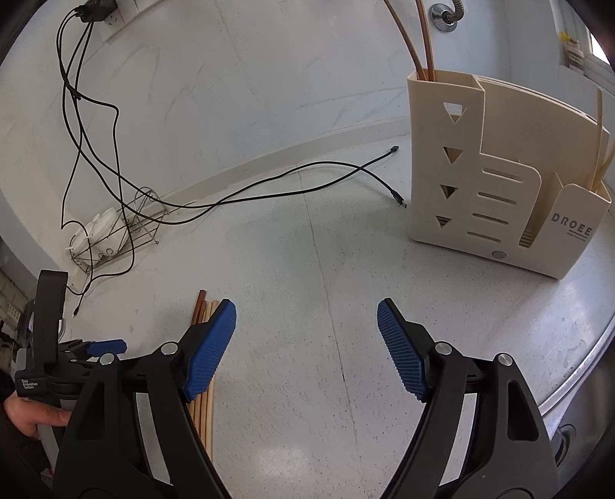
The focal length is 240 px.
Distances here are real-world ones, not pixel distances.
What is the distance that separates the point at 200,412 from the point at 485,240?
1.077 ft

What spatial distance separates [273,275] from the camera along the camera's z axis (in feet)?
0.88

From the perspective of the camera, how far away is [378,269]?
0.777 ft

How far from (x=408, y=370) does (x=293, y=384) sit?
0.465 feet

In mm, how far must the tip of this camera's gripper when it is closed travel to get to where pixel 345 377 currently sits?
95

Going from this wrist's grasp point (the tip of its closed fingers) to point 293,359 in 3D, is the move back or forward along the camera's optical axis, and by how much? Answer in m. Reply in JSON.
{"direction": "forward", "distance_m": 0.068}

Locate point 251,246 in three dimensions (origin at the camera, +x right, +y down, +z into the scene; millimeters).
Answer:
(-73, 4, 312)

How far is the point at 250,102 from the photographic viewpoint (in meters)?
0.34

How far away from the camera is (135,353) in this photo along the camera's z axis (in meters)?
0.24

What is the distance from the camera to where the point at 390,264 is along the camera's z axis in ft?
0.77

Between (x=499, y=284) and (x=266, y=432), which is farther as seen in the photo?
(x=499, y=284)

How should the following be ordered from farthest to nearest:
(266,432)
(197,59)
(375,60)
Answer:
(375,60), (197,59), (266,432)

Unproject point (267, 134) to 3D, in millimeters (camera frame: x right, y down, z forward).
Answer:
(-69, -197, 392)

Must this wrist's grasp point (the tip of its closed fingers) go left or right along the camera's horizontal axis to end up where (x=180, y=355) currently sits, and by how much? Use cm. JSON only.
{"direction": "left", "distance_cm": 4.6}

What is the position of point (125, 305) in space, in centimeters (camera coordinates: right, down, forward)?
(-30.9, 10.6, 30.7)

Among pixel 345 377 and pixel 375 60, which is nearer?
pixel 345 377

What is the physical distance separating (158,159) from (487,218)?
1.717ft

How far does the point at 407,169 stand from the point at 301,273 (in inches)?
9.20

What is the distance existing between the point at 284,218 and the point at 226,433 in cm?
27.8

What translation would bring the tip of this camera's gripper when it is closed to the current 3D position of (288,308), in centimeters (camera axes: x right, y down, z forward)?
(-1.9, 3.0, 10.6)

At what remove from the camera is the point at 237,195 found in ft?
1.35

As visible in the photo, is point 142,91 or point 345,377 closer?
point 345,377

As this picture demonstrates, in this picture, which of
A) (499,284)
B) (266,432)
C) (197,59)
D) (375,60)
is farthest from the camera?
(375,60)

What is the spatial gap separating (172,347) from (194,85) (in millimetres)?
402

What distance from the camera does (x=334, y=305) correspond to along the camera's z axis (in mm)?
224

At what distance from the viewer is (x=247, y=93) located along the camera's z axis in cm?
32.8

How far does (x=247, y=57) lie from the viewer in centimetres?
28.0
